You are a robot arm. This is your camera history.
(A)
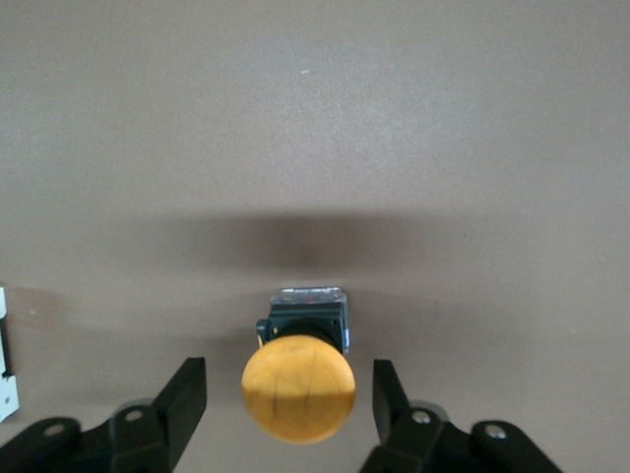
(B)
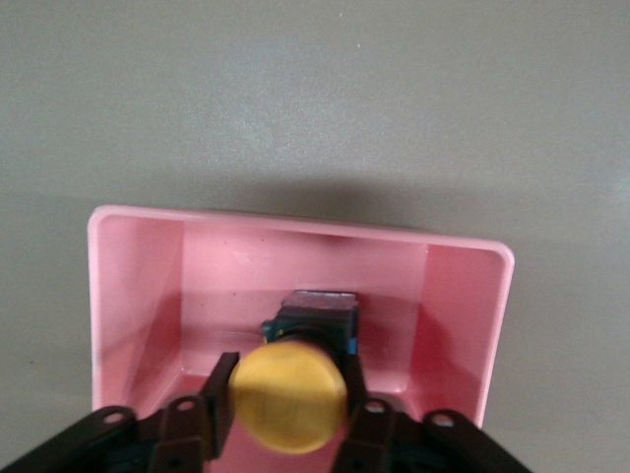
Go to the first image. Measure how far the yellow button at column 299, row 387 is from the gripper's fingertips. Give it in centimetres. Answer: 3.9
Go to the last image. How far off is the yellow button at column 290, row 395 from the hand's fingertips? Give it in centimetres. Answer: 4.7
